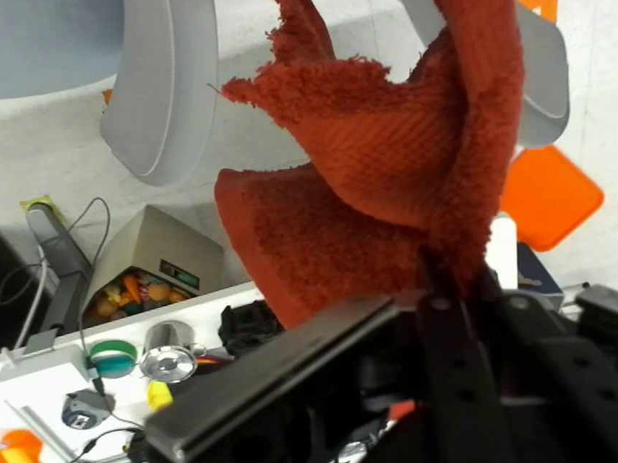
how far away is the bunched cloth at (362, 238) from the camera in this shot
Report lengths in m. Return JSON.
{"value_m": 0.17}
Depth ordering question: the point at (275, 165) in front of the point at (54, 43) relative to the camera? Return JSON.
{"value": false}
Which of the point at (9, 157) and the point at (549, 89) is the camera farther from? Return JSON.
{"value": "point at (9, 157)"}
Measured from the camera, is the point at (512, 318) farther than the orange square at (550, 198)? Return JSON.
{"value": false}
The point at (61, 183) is how far from the camera? Report lengths in m. Return JSON.
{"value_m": 1.52}
Tell me the distance from the viewpoint to the point at (414, 49). Report lengths in m. Return JSON.
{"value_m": 1.36}
Next, the distance between the orange square at (550, 198) and the bunched cloth at (362, 238). Report lengths in m. Return JSON.
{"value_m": 1.65}
